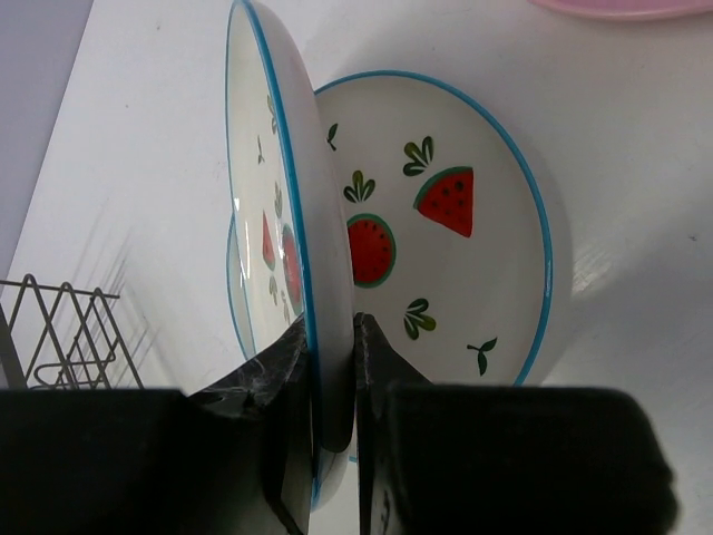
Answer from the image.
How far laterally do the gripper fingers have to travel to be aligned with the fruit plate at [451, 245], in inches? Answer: right 2.0
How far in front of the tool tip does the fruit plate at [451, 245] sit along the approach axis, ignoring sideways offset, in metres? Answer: 0.062
